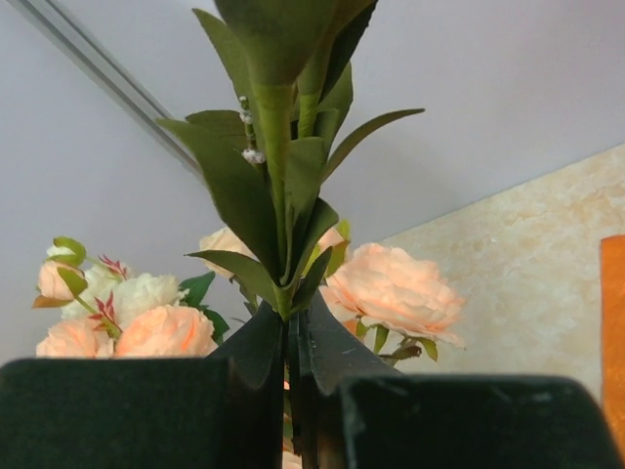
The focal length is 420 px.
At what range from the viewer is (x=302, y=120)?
0.344 feet

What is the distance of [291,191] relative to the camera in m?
0.10

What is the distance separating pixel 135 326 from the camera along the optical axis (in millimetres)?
273

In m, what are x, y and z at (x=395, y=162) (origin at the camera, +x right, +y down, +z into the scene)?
(0.131, -0.115, 0.684)

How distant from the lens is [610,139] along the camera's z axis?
0.66 meters

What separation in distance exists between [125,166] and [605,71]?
644 millimetres

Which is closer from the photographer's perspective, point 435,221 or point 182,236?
point 182,236

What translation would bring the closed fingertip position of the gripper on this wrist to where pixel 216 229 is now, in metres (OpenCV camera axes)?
(-0.141, -0.028, 0.488)

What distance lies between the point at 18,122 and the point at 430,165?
0.56 meters

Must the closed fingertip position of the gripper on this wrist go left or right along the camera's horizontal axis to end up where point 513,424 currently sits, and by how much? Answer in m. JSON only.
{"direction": "right", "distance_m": 0.021}

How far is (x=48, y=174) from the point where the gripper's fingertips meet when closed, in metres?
0.37

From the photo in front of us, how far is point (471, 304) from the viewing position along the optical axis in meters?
0.64

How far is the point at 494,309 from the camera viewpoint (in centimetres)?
62.0

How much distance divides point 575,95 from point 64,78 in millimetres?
671

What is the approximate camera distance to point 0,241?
33.5cm

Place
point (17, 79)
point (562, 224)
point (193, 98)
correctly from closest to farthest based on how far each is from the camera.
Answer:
point (17, 79), point (193, 98), point (562, 224)

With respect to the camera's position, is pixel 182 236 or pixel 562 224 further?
pixel 562 224

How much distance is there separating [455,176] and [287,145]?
2.170ft

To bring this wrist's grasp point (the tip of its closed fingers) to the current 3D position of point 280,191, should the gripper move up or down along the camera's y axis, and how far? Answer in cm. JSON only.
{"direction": "up", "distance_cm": 3.0}

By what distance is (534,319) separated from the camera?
58.2 centimetres

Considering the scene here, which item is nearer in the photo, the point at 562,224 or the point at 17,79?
the point at 17,79

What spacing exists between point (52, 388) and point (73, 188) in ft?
1.49

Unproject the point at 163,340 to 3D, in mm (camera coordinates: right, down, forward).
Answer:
(-93, 66, 259)

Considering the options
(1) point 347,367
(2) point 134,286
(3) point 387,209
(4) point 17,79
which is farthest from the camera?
(3) point 387,209

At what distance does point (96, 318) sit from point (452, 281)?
1.799 ft

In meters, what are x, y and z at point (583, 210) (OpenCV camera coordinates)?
(0.399, -0.035, 0.635)

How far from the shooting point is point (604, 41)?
55.0 centimetres
